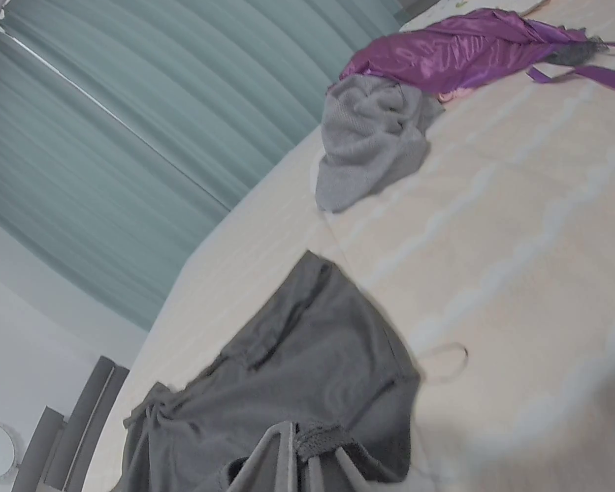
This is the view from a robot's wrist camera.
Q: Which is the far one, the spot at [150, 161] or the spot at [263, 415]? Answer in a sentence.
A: The spot at [150, 161] is further away.
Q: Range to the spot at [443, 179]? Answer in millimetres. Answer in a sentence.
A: The depth is 233 mm.
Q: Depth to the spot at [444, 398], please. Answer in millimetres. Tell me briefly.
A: Approximately 109 mm.
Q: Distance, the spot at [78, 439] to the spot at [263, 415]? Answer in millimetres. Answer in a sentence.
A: I get 2288 mm.
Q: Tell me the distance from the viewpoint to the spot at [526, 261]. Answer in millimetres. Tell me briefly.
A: About 127 mm from the camera.
